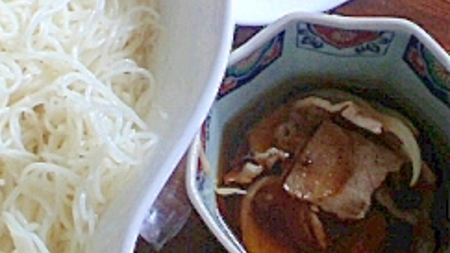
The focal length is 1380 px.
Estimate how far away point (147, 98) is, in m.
0.523
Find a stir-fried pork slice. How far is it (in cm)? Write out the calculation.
Pixel: (341, 170)
Opposite edges: (284, 183), (402, 157)
Size in the image = √((402 - 284)² + (183 - 157)²) = 121 px
Physical size ≈ 4.7 cm
Depth = focal length · physical size / size in the image = 1380 · 4.7 / 121 = 53.6 cm
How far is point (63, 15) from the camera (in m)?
0.530
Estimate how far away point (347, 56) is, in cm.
53.9
